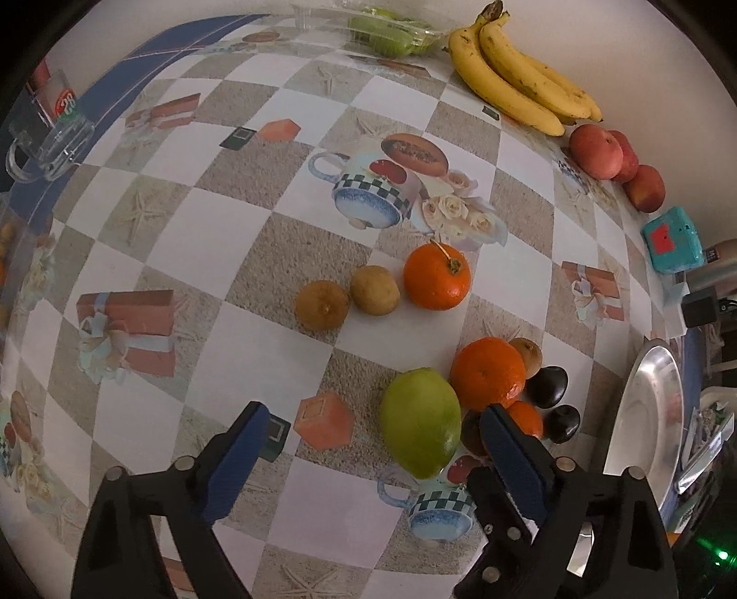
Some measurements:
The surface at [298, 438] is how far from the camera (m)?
0.133
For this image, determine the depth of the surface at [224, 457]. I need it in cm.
6.8
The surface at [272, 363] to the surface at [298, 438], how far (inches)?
1.6
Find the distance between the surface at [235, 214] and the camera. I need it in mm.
150
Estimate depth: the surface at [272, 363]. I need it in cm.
13.9
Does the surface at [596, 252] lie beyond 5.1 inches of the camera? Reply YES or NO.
YES
